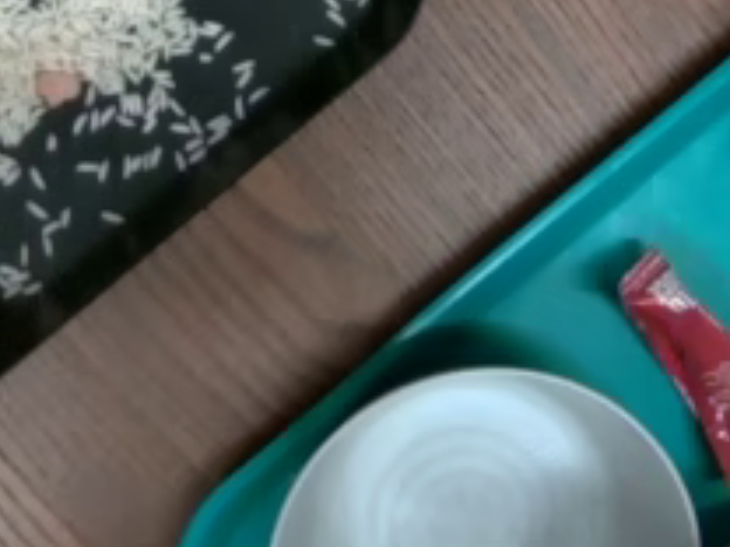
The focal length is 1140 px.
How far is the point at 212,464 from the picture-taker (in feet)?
1.181

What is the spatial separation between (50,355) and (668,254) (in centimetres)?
19.1

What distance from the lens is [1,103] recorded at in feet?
1.083

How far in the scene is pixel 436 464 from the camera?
358mm

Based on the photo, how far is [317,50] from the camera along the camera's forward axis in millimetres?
335

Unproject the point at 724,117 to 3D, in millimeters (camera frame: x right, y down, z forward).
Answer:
(111, -48, 346)

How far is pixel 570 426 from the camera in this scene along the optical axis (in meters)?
0.356

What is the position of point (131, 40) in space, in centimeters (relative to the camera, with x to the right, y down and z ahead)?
(-6.8, -6.8, 32.9)

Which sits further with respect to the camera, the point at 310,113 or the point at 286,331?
the point at 286,331

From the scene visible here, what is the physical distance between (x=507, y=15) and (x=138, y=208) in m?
0.124

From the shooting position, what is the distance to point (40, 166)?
0.335m

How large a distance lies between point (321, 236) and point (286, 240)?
0.42 inches

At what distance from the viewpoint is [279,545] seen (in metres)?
0.327

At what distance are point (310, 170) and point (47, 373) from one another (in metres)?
0.100

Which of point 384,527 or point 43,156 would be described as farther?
point 384,527

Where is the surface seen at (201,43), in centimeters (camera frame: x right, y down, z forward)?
(-4.7, -6.7, 33.1)

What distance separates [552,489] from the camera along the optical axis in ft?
1.189

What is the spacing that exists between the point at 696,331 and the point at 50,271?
19.3 centimetres

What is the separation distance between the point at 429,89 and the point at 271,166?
0.053 m

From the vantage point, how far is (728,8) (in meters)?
0.343
